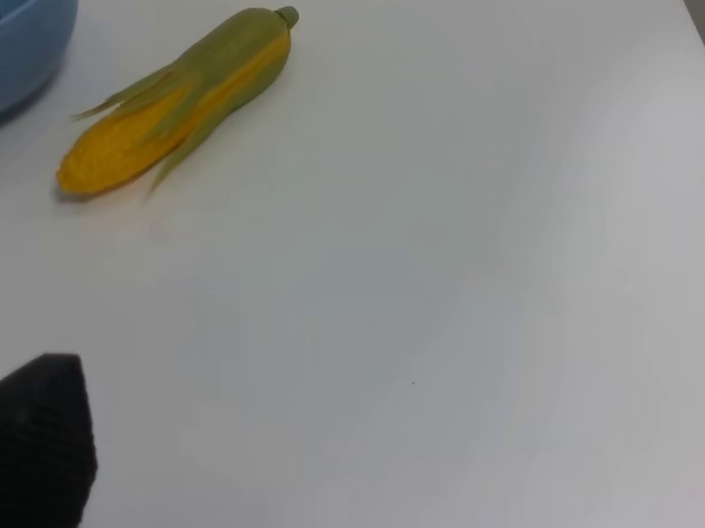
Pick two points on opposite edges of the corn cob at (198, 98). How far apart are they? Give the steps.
Physical size ≈ 17.1 cm
Opposite edges: (59, 187), (290, 40)
Apparent size = √((290 − 59)² + (187 − 40)²) = 274 px
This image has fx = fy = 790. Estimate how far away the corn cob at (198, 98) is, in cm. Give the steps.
Distance = focal length × physical size / apparent size = 790 × 17.1 / 274 = 49.3 cm
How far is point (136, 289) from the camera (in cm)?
42.5
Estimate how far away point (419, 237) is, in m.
0.448
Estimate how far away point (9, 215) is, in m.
0.457
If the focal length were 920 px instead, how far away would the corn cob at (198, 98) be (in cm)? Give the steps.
Distance = focal length × physical size / apparent size = 920 × 17.1 / 274 = 57.4 cm
